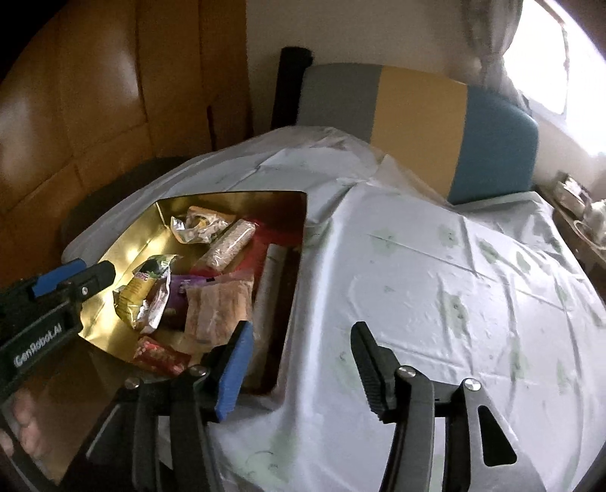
Operator: Judge whether the spot at pixel [288, 280] lies more than 50 cm away from the camera.
[A] No [B] Yes
Robot: [A]
Operator: what is distance of the spot at pixel [318, 388] to the camera
[A] 9 cm [B] 4 cm [C] 37 cm [D] 18 cm
Robot: [D]
Operator: Of the spot at pixel [297, 184] and the spot at pixel [319, 98], which one is farther from the camera?
[A] the spot at pixel [319, 98] [B] the spot at pixel [297, 184]
Robot: [A]
Operator: How far from the camera would you say the spot at pixel [194, 166] is?
[A] 28 cm [B] 59 cm
Robot: [B]
Operator: Which of the spot at pixel [197, 389] or the spot at pixel [271, 354] is the shorter distance from the camera?
[A] the spot at pixel [197, 389] [B] the spot at pixel [271, 354]
Robot: [A]
